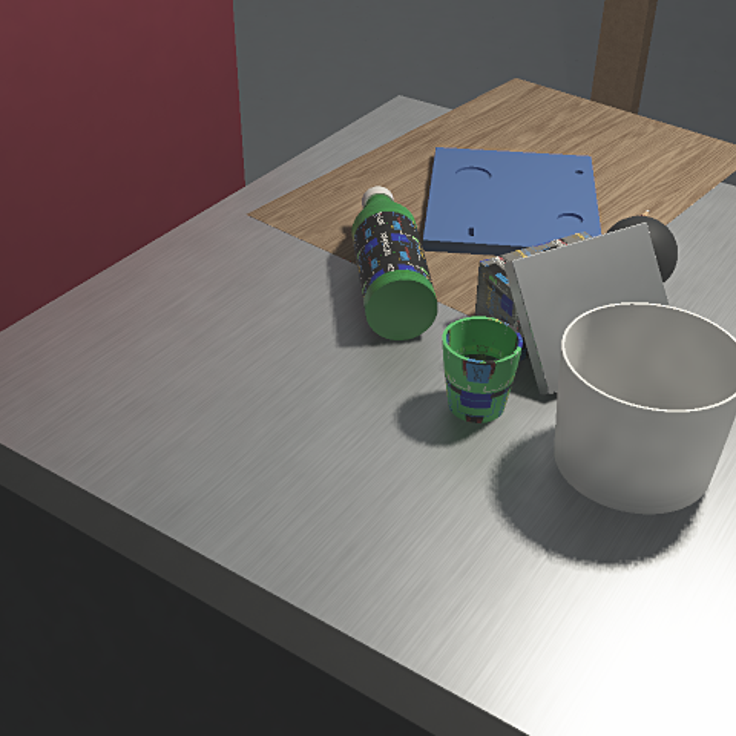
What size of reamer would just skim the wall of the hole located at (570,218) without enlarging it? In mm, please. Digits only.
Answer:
24
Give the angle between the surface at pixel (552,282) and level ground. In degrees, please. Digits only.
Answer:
53
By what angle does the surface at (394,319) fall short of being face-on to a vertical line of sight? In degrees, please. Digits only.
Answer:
90
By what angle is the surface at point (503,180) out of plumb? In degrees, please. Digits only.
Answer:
90
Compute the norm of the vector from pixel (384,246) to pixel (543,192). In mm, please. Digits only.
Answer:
250
